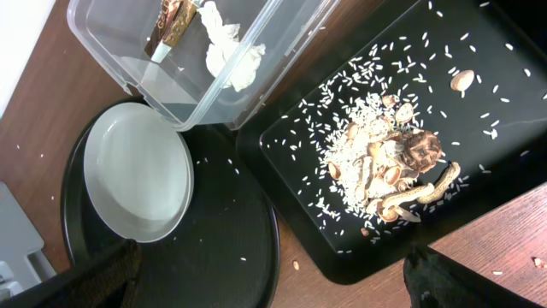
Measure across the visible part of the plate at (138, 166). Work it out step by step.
Real span ≈ 18.0 cm
Edge pixels: (92, 128), (181, 217)
Apparent span = √((181 - 92)² + (217 - 128)²) = 126 px
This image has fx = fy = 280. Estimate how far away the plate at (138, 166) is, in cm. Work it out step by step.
Depth = focal length · real span / apparent span = 280 · 18.0 / 126 = 40.0 cm
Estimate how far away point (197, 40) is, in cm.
34.1
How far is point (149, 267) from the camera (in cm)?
39.7
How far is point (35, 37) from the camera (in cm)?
45.0
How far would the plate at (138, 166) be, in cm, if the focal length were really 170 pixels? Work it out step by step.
Depth = focal length · real span / apparent span = 170 · 18.0 / 126 = 24.3 cm
